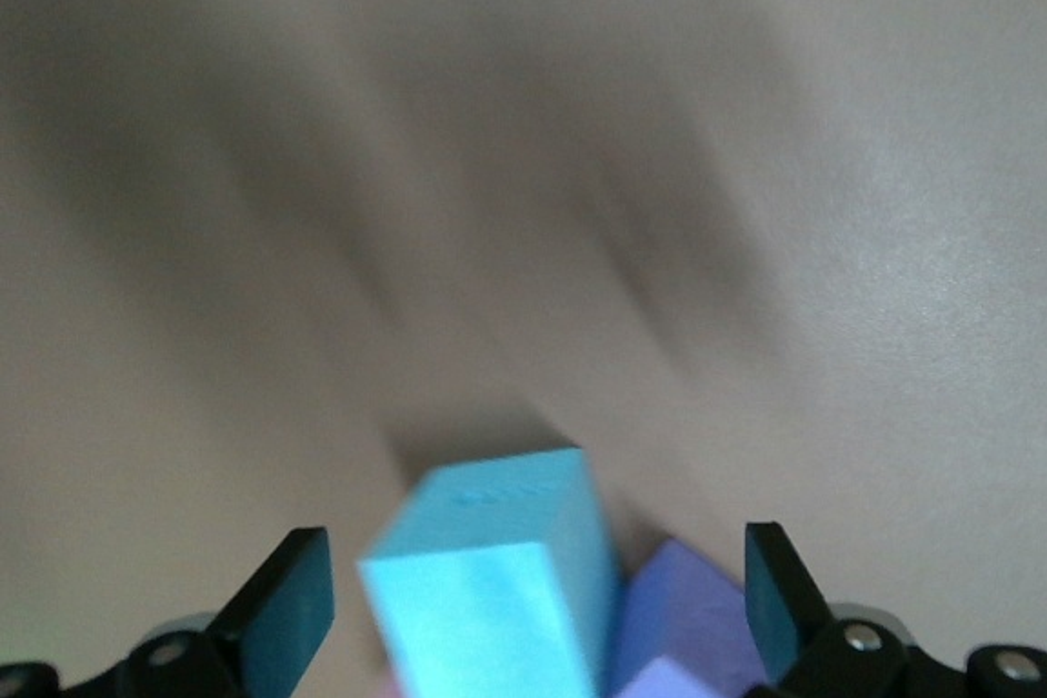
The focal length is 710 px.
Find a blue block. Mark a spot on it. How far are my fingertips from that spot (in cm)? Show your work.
Where the fingertips would meet: pixel (539, 535), depth ≈ 16.4 cm
Blue block: pixel (491, 580), depth ≈ 20.4 cm
Ahead = object depth - fingertip depth = 20.4 - 16.4 = 4.0 cm
Right of the fingertips ≈ -1.7 cm
Down from the fingertips ≈ 2.8 cm
Distance = sqrt(ahead^2 + right^2 + down^2) = sqrt(4.0^2 + (-1.7)^2 + 2.8^2) = 5.2 cm
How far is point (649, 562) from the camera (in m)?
0.254
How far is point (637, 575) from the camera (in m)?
0.256
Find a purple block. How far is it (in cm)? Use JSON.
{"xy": [684, 653], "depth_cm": 20.4}
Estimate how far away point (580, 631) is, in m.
0.207
